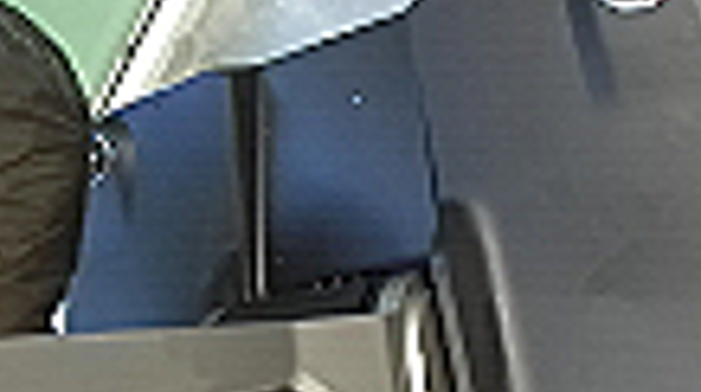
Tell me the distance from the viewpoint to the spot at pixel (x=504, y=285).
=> 41.1 cm
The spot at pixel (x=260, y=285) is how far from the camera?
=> 56.1 cm
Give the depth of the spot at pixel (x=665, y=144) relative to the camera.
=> 38.3 cm
